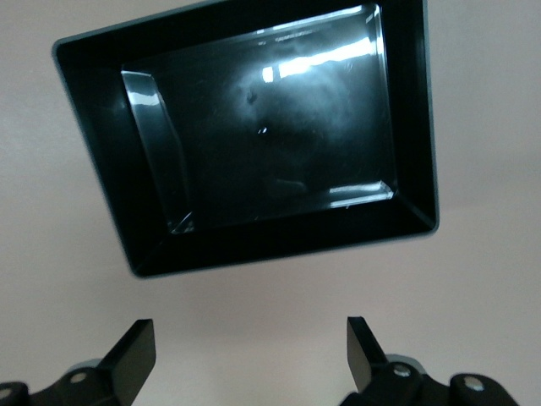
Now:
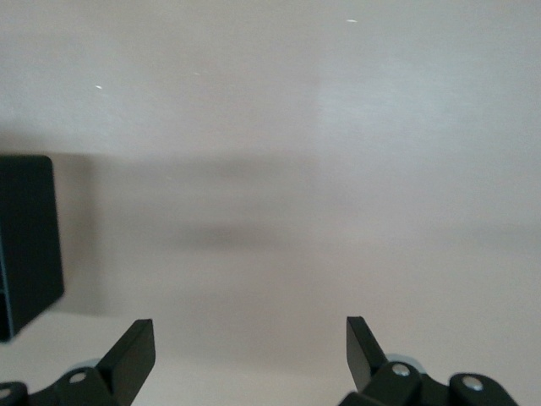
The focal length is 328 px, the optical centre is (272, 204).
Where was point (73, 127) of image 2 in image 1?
out of view
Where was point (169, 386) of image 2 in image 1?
hidden
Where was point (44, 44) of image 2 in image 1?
out of view
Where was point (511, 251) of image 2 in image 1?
[351, 186]
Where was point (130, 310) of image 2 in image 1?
[17, 314]
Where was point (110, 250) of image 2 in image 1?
out of view
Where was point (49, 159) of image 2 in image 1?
out of view
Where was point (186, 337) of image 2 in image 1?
[77, 329]
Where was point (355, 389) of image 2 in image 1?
on the gripper
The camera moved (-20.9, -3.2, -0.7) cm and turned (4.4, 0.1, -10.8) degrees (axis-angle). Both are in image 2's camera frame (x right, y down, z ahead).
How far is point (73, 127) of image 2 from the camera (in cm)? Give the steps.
Match in image 1: out of view, so can't triangulate
Estimated depth ≈ 44.7 cm
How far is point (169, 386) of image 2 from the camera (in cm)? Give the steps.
Match in image 1: hidden, so can't triangulate
Estimated depth ≈ 52.4 cm
